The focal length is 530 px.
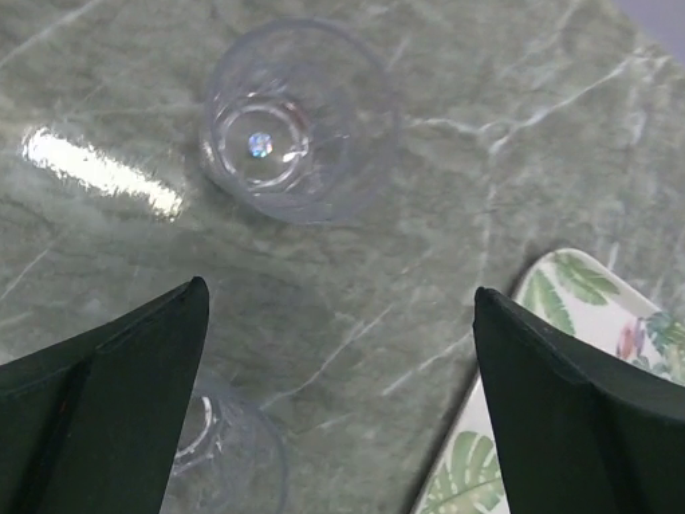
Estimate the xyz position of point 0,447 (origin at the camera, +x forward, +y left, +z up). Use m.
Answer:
(0.068, 0.043, -0.024)

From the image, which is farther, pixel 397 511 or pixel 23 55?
pixel 397 511

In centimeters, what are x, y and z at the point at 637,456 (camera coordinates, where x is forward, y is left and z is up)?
(6.1, -3.5, -2.3)

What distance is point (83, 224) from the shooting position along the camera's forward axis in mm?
266

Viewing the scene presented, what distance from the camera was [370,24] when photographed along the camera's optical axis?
1.035ft

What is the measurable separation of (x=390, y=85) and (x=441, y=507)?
280mm

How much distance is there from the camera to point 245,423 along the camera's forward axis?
30.6cm

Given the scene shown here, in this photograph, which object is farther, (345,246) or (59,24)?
(345,246)

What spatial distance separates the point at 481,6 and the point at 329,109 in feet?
0.447

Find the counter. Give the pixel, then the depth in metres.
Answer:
(577, 70), 0.382 metres

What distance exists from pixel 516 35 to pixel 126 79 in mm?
259

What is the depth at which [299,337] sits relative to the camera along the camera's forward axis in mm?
314

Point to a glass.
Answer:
(298, 120)

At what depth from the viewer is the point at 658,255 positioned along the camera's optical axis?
1.411 feet

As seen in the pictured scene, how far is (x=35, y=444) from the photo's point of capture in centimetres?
7.5

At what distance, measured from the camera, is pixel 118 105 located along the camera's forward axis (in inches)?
10.50

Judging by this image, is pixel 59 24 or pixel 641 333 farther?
pixel 641 333

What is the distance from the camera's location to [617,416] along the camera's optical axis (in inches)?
2.61

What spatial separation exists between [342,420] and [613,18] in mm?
362
